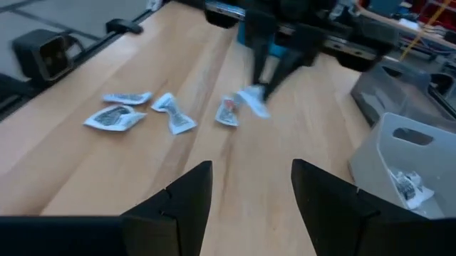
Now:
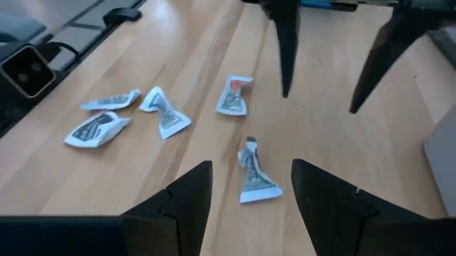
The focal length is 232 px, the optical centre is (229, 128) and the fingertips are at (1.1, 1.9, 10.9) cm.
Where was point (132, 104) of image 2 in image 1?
[145, 103]
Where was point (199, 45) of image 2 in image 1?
[196, 68]
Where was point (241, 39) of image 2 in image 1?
[228, 70]
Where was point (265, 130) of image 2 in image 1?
[251, 140]
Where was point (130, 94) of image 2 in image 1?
[143, 95]
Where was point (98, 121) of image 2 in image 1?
[119, 112]
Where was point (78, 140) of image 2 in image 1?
[100, 124]
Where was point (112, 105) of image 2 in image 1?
[129, 101]
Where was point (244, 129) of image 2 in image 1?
[235, 137]
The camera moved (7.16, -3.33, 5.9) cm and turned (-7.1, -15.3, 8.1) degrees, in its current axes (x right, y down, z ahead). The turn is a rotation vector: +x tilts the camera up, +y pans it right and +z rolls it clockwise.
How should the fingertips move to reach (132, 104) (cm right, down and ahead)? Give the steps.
Match in image 1: (145, 103)
Lens distortion: small
Without the rotation = (145, 103) rotated by (7.1, 15.3, -8.1) degrees = (205, 83)
Parallax in x = 205 - 132 = 73 px
Pixels from centre = 205 - 229 = -24 px
Depth = (focal length * move right - pixels from centre * move ahead) / parallax = (232 * 7.16 - (-24) * 5.9) / 73 = (1661.12 - (-141.6)) / 73 = 1802.72 / 73 = 24.7 cm
Right of the camera = (x - centre x) * depth / focal length = (132 - 229) * 24.7 / 232 = -10.3 cm
Down from the camera = (y - centre y) * depth / focal length = (104 - 128) * 24.7 / 232 = -2.6 cm
Offset = (right, down, depth) - fingertips = (-10.3, -2.6, 24.7) - (1.1, 1.9, 10.9) = (-11.4, -4.5, 13.8) cm
Between the fingers? no
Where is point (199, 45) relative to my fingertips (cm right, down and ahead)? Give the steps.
Match in image 1: (196, 68)
Lens distortion: small
Without the rotation = (196, 68) rotated by (7.1, 15.3, -8.1) degrees = (248, 38)
Parallax in x = 248 - 199 = 49 px
Pixels from centre = 248 - 229 = 19 px
Depth = (focal length * move right - pixels from centre * move ahead) / parallax = (232 * 7.16 - 19 * 5.9) / 49 = (1661.12 - 112.1) / 49 = 1549.02 / 49 = 31.6 cm
Right of the camera = (x - centre x) * depth / focal length = (199 - 229) * 31.6 / 232 = -4.1 cm
Down from the camera = (y - centre y) * depth / focal length = (45 - 128) * 31.6 / 232 = -11.3 cm
Offset = (right, down, depth) - fingertips = (-4.1, -11.3, 31.6) - (1.1, 1.9, 10.9) = (-5.2, -13.2, 20.7) cm
Between the fingers? no
